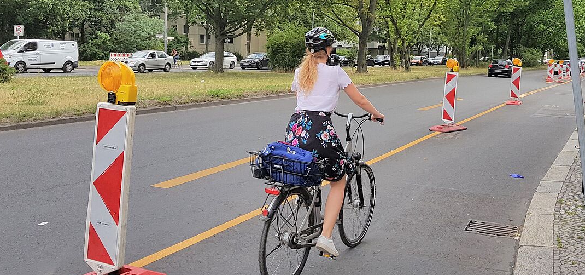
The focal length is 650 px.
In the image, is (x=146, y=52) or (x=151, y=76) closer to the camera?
(x=151, y=76)

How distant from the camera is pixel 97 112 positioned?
13.8ft

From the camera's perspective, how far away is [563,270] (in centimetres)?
478

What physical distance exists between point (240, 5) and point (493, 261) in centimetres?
2684

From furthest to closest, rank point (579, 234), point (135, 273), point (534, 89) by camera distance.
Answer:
point (534, 89), point (579, 234), point (135, 273)

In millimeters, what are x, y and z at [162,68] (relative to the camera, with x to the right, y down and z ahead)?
(-8226, -4341, 41563)

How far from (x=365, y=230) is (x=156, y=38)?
5395 centimetres

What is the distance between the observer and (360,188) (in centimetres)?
540

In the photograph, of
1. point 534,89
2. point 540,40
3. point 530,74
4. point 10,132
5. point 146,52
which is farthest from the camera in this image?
point 540,40

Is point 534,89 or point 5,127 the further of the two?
point 534,89

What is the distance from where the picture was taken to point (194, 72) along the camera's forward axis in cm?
3731

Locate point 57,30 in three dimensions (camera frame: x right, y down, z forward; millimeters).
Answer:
(-18420, -8342, 51906)

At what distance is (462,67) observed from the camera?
57944 millimetres

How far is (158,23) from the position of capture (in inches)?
2280

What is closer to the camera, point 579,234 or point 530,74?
point 579,234

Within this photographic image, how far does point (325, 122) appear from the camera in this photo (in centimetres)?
454

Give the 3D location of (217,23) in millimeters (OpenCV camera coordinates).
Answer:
(-3894, -5923, 33981)

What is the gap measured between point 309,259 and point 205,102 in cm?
1286

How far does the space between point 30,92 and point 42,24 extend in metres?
37.5

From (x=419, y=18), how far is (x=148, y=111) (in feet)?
127

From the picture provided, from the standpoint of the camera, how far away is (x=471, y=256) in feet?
17.4

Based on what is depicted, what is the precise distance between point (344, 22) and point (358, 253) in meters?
36.3

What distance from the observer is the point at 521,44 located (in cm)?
7546
